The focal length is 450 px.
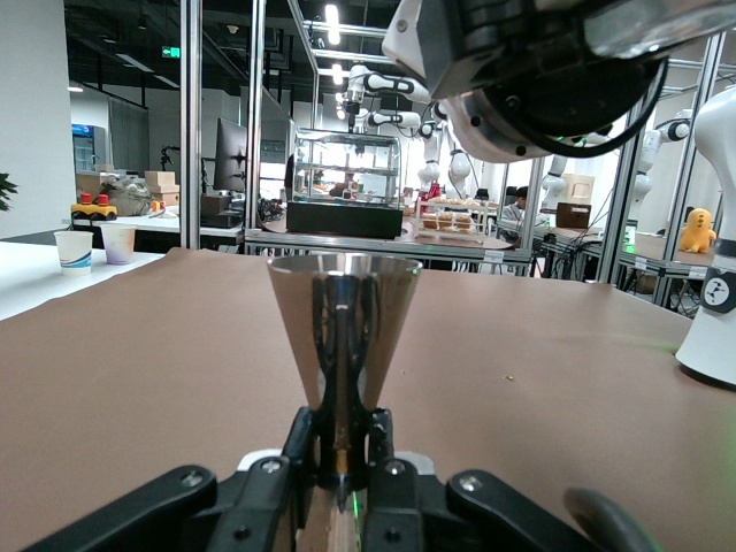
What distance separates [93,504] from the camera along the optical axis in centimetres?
29.0

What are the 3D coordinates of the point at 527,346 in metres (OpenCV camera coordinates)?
(0.235, 0.099, 0.670)

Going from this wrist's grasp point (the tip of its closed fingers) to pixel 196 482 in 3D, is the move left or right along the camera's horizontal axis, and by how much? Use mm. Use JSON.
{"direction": "left", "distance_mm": 33}

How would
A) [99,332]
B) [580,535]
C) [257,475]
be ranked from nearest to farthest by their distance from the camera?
[580,535]
[257,475]
[99,332]

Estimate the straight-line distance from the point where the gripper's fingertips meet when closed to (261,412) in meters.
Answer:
0.28

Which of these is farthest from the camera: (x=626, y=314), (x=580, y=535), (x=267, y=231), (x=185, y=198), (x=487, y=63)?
(x=267, y=231)

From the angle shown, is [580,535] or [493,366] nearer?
[580,535]

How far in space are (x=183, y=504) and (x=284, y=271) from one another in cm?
5.9

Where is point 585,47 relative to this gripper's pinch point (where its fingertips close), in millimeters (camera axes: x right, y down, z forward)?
(107, -167, 35)

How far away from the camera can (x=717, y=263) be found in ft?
1.93

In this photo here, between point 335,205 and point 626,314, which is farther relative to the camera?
point 335,205

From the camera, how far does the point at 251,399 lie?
44.4 cm

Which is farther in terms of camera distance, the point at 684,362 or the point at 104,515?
the point at 684,362

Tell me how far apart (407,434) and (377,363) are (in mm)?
308

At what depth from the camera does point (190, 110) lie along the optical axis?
3.628ft

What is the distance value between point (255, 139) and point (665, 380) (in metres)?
1.57

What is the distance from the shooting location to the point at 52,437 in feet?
1.16

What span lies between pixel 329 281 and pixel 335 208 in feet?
5.75

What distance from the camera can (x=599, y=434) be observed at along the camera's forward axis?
17.02 inches

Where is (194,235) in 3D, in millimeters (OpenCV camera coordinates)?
(-474, -123, 1193)

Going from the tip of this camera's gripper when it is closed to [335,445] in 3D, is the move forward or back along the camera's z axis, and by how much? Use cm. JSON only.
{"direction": "back", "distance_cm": 3.3}

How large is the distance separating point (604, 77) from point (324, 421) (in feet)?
0.73

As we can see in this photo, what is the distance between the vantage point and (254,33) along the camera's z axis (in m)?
1.66

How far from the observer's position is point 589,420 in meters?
0.46

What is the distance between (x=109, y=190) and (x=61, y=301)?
1.39 m

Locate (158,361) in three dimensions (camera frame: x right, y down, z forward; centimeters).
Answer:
(-24.6, 9.3, 51.1)

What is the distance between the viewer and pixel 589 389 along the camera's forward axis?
0.54 m
